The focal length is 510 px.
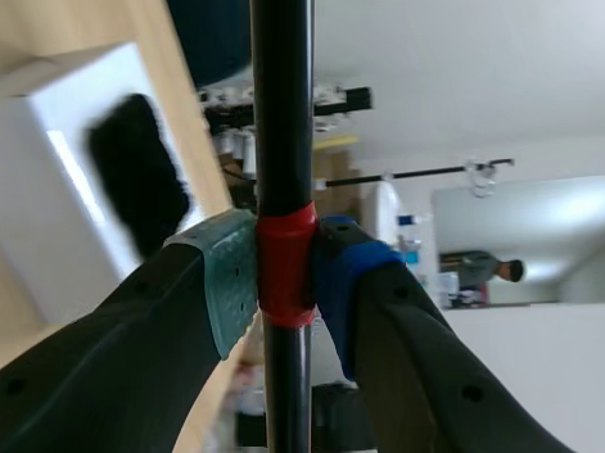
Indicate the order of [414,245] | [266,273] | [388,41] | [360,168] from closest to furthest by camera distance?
[266,273], [388,41], [414,245], [360,168]

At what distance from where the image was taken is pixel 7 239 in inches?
12.27

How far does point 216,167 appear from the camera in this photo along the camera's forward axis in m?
0.622

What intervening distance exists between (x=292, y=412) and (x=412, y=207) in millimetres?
2653

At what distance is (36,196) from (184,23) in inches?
15.23

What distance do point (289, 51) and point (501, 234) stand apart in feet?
8.874

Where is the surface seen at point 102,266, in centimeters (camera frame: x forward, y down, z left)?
(30.6, 2.4, 11.9)

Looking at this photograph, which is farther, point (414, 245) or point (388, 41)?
point (414, 245)

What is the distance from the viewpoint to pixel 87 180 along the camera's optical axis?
0.936ft

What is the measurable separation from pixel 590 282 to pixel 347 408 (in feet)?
4.515

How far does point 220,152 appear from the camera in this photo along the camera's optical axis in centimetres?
219.9

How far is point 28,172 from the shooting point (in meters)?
0.275

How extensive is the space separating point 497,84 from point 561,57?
0.271m

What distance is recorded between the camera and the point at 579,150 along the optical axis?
2.498 meters

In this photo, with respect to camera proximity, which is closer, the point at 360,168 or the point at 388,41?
the point at 388,41

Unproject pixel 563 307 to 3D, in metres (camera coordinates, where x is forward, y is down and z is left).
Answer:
(2.432, 0.406, -1.303)

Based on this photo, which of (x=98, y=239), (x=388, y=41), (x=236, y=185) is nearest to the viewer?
(x=98, y=239)

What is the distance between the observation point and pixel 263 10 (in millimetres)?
96

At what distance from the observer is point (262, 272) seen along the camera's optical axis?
0.120 meters

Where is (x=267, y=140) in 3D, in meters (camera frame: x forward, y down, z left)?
(0.107, -0.018, 0.007)

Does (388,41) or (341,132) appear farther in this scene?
(341,132)

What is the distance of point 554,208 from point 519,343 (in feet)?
2.349

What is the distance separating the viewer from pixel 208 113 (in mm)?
2052
